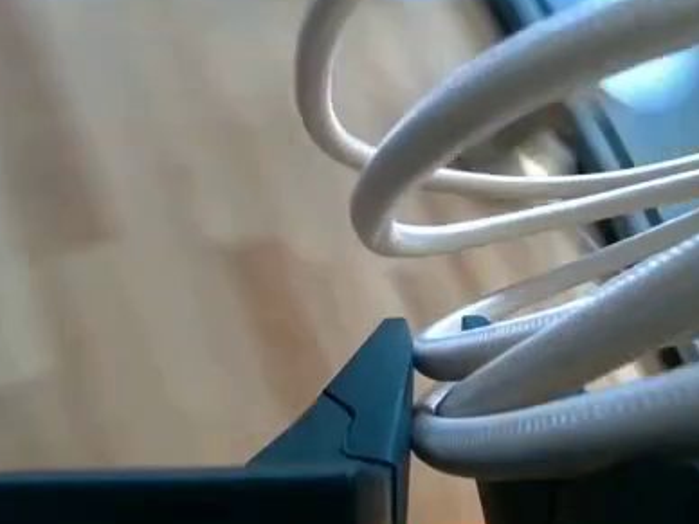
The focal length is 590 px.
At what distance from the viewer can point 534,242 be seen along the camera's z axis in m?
0.408

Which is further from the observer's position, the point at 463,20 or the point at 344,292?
the point at 463,20

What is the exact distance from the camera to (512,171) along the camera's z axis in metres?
0.400

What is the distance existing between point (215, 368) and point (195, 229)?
2.89 inches

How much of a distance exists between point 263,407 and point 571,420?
0.826ft

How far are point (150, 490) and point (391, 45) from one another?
1.359ft

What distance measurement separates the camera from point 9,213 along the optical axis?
0.280 m

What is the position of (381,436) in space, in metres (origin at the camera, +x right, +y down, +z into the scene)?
(0.004, 0.019, 0.064)

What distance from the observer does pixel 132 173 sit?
12.16 inches

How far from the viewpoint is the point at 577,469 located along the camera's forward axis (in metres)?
0.058

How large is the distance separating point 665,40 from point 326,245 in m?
0.283

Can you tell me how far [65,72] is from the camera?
1.021 feet

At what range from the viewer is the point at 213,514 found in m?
0.035

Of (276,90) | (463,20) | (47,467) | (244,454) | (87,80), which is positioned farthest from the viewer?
(463,20)

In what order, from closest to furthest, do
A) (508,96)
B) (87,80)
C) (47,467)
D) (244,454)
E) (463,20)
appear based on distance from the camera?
(508,96)
(47,467)
(244,454)
(87,80)
(463,20)

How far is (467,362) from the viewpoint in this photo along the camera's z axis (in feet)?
0.295

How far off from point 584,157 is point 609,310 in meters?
0.409

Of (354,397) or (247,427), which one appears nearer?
(354,397)

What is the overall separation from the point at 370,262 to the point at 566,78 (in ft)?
0.929

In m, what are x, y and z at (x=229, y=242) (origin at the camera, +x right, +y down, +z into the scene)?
(-0.064, -0.011, 0.319)

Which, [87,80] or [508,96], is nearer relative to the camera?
[508,96]

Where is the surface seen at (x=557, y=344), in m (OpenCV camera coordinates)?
(0.026, 0.010, 0.071)

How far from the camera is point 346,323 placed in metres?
0.332
